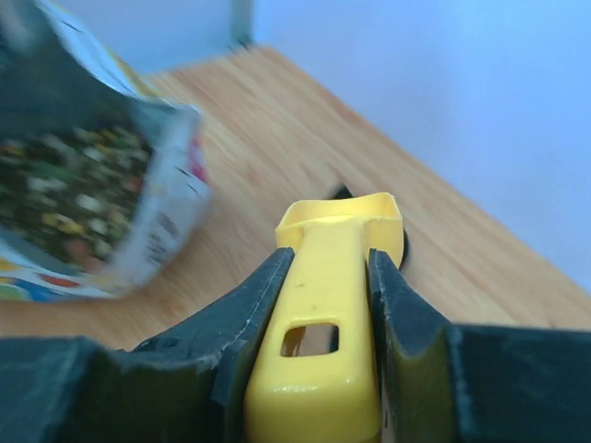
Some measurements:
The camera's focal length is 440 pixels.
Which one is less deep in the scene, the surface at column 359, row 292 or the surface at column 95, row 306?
Between the surface at column 95, row 306 and the surface at column 359, row 292, the nearer to the camera turns out to be the surface at column 359, row 292.
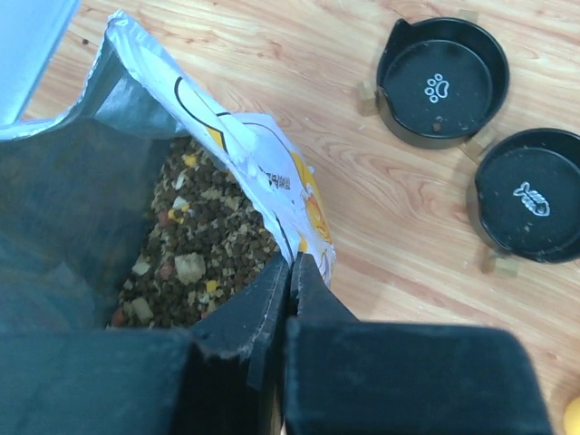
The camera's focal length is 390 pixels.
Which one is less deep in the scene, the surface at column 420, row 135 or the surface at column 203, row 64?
Between the surface at column 203, row 64 and the surface at column 420, row 135, the nearer to the camera turns out to be the surface at column 420, row 135.
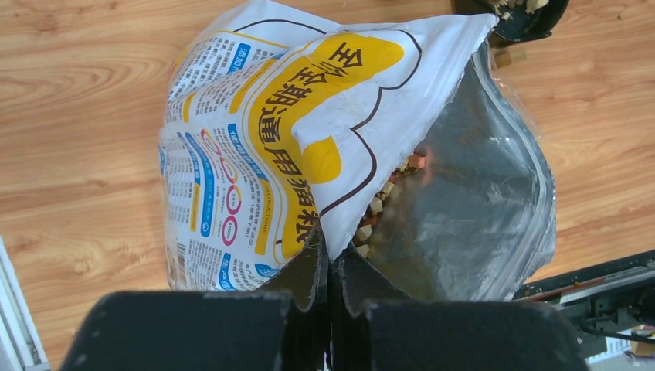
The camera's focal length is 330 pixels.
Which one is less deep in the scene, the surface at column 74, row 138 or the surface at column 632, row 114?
Between the surface at column 632, row 114 and the surface at column 74, row 138, the nearer to the camera turns out to be the surface at column 74, row 138.
